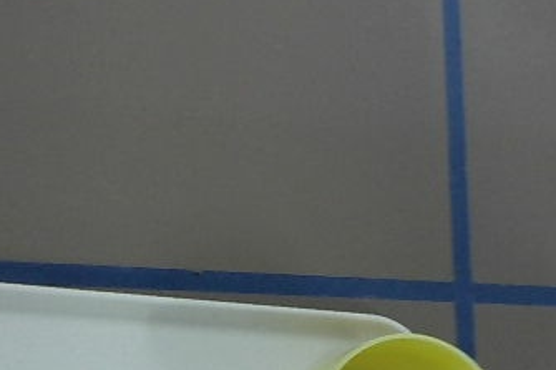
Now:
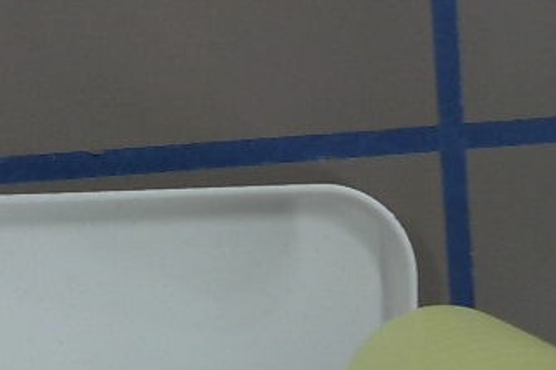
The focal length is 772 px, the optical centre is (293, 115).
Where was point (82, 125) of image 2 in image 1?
[190, 249]
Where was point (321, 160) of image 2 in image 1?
[366, 298]
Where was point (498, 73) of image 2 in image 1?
[498, 247]
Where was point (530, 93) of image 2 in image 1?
[520, 265]
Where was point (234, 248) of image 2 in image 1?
[297, 360]
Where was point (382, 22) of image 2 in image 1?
[417, 199]
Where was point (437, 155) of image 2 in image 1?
[452, 304]
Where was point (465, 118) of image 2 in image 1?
[473, 279]
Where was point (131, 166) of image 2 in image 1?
[224, 286]
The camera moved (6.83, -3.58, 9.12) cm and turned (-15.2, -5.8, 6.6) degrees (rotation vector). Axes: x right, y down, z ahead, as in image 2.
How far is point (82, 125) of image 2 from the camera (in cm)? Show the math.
Match in image 1: (190, 249)
Lens distortion: small
With the camera's turn undone = (190, 249) rotated by (15.2, 5.8, -6.6) degrees = (274, 49)
Shift in x = 274 - 82 = 192 px
Pixels from centre = 274 - 293 = -19 px
Depth = (focal length * move right - pixels from centre * move ahead) / shift = (772 * 6.83 - (-19) * 9.12) / 192 = (5272.76 - (-173.28)) / 192 = 5446.04 / 192 = 28.4 cm
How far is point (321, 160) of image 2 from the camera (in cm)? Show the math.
Match in image 1: (366, 298)
Lens distortion: small
With the camera's turn undone = (366, 298) rotated by (15.2, 5.8, -6.6) degrees = (452, 77)
Shift in x = 452 - 321 = 131 px
Pixels from centre = 452 - 293 = 159 px
Depth = (focal length * move right - pixels from centre * move ahead) / shift = (772 * 6.83 - 159 * 9.12) / 131 = (5272.76 - 1450.08) / 131 = 3822.68 / 131 = 29.2 cm
